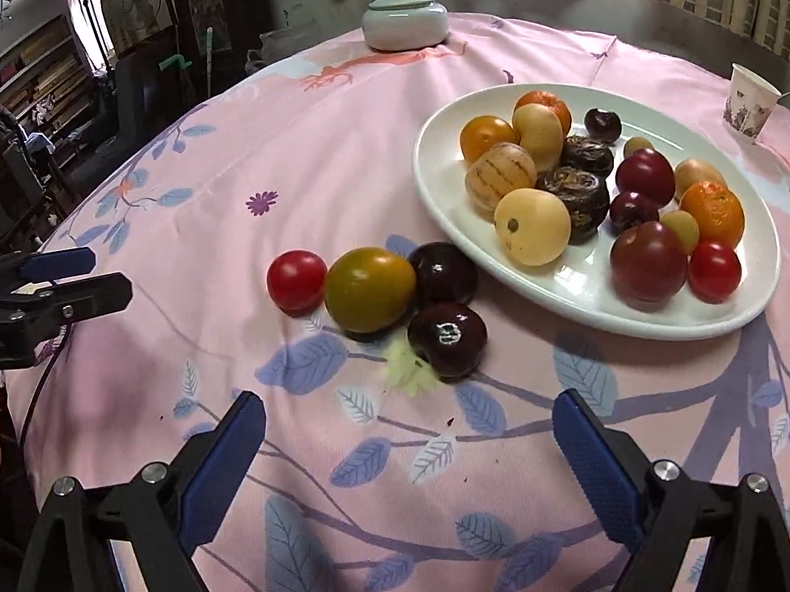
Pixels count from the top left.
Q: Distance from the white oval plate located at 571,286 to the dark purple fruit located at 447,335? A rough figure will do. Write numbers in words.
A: seven centimetres
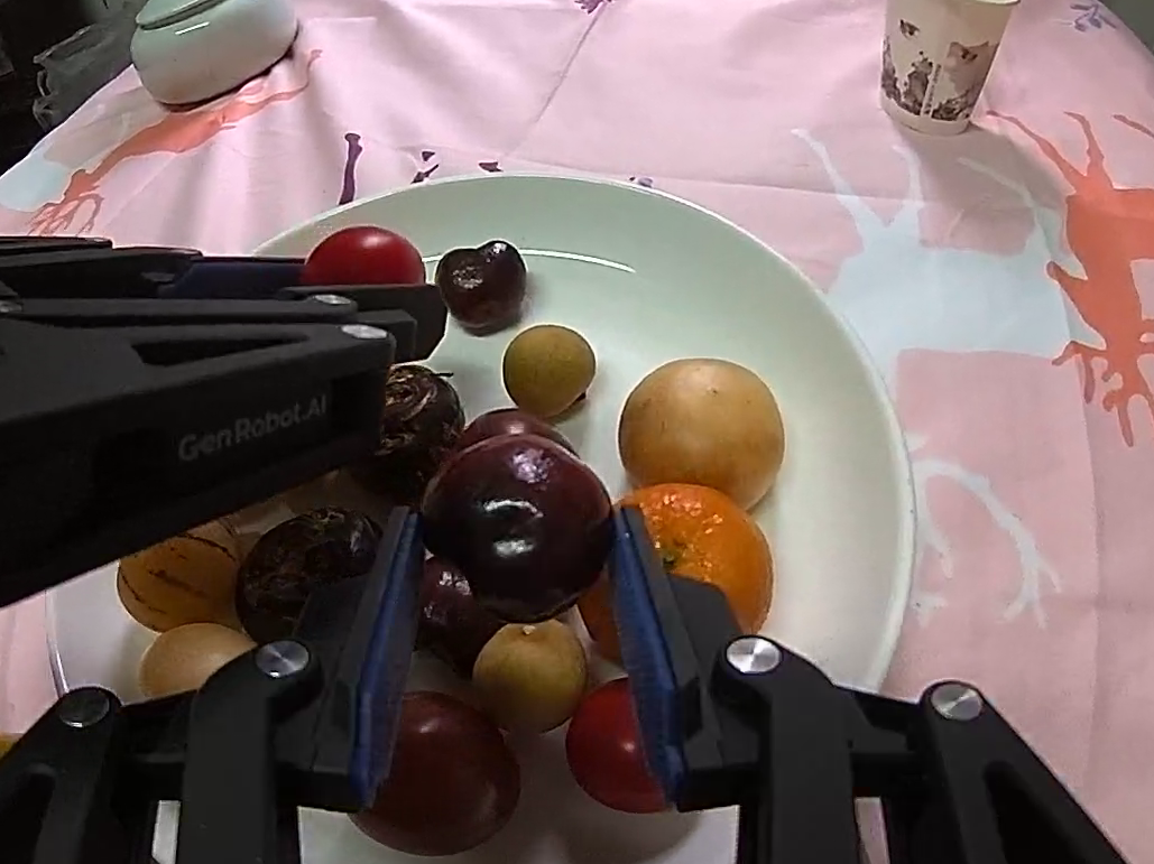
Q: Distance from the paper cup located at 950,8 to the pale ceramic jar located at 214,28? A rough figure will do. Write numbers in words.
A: forty-seven centimetres
